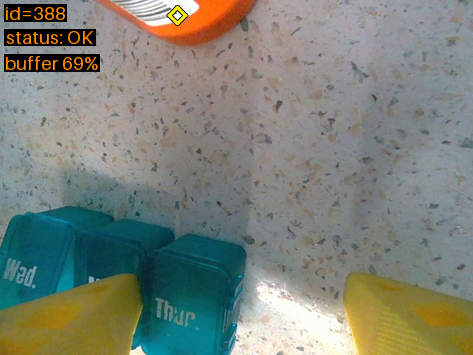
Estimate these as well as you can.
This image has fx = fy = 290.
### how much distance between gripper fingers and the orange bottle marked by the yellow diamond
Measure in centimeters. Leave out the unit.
8.3

